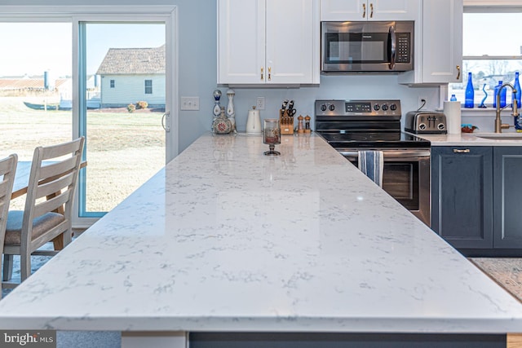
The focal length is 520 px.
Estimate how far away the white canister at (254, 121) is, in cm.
394.9
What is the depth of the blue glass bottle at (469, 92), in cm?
415.2
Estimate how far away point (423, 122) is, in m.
3.86
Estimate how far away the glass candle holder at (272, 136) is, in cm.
257.2
